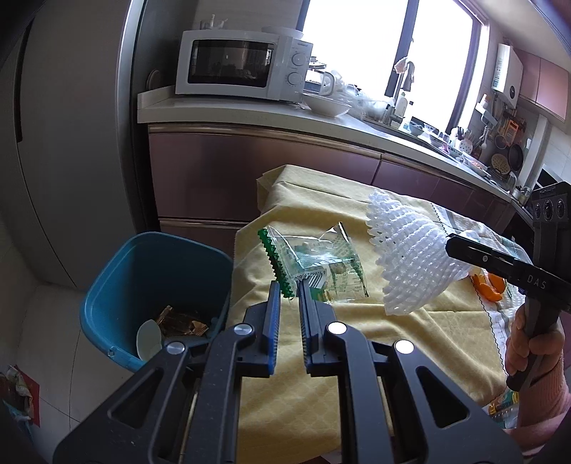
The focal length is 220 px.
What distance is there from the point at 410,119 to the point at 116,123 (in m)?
1.479

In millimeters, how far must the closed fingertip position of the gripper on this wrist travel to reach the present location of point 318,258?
29

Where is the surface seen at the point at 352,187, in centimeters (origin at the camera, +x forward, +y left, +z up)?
(43.8, -13.5, 9.0)

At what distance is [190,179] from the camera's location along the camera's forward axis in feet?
1.972

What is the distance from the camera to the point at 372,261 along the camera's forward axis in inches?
10.78

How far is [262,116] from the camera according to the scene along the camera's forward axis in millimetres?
521

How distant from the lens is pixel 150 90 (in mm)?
463

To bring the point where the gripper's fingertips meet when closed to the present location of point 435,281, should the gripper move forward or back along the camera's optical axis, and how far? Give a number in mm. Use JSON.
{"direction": "forward", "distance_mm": 21}

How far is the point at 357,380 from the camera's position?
0.052 metres

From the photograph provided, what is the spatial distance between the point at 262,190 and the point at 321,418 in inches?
18.45

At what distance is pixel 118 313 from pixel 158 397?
1.036 ft

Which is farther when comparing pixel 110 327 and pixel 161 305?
pixel 161 305

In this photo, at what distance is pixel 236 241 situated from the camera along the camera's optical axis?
0.954ft

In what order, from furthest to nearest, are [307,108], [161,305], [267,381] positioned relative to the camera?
[307,108] → [161,305] → [267,381]

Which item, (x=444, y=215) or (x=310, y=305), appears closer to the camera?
(x=310, y=305)

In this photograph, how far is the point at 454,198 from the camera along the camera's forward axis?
83.8 centimetres

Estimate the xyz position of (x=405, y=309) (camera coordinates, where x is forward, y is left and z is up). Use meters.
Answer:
(0.157, -0.099, -0.066)

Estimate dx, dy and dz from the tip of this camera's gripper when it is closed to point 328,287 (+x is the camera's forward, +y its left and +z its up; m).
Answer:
(0.007, -0.027, -0.001)

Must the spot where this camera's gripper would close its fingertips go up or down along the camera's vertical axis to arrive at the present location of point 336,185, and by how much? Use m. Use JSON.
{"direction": "up", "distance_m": 0.127}

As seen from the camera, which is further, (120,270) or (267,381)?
(120,270)

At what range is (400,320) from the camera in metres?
0.206

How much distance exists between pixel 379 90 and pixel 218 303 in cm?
142.2

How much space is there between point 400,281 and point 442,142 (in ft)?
4.608

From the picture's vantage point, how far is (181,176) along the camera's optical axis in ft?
1.934

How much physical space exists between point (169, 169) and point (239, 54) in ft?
1.442

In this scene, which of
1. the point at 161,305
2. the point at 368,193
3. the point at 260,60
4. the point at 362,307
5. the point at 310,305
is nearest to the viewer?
the point at 310,305

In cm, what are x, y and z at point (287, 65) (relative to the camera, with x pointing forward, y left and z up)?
(58.9, -0.2, 55.6)
